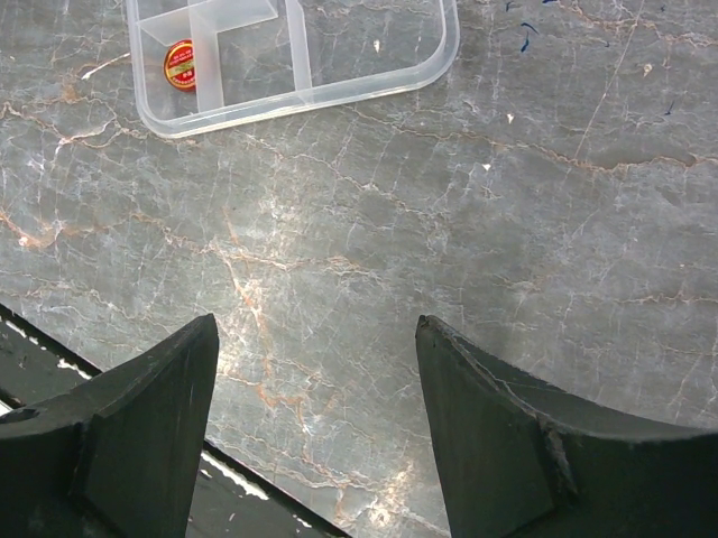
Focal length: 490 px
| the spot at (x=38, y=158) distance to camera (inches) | 10.8 |
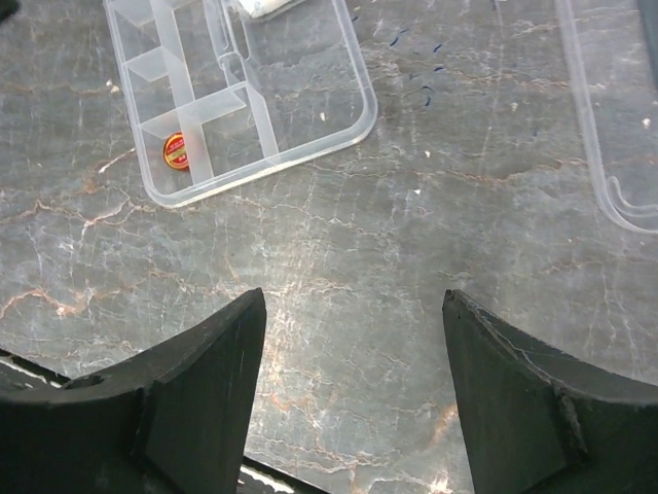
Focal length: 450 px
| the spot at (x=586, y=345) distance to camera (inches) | 9.4 |
